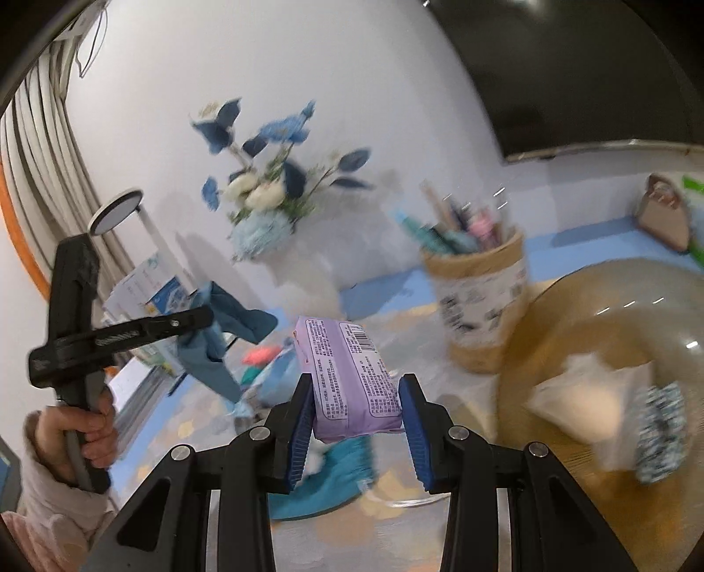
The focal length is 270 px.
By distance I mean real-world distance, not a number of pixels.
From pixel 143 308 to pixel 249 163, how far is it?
48.4cm

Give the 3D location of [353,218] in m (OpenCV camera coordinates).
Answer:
(-0.004, -0.167, 0.471)

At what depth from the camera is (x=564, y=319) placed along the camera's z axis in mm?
190

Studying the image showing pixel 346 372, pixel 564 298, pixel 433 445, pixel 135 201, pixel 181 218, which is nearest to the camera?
pixel 433 445

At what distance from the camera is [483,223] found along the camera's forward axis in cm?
21.7

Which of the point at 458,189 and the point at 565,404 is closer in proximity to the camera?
the point at 565,404

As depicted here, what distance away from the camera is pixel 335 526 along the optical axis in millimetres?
181

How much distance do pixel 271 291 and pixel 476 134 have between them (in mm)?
545

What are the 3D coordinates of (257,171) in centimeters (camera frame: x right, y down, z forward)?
(-14.7, -20.9, 35.0)

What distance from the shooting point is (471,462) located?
6.2 cm

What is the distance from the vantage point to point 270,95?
34.7 cm

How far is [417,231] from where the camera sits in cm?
22.3

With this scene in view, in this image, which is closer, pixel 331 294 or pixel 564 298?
pixel 564 298

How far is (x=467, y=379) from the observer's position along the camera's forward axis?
0.817 ft

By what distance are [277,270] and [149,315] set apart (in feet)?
1.485

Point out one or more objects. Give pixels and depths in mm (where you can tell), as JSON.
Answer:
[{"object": "purple packet", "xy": [352, 379], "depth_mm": 128}, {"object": "blue cloth", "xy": [220, 348]}]

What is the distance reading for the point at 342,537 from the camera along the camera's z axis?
0.170 metres

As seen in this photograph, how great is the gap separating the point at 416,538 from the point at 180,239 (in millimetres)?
777
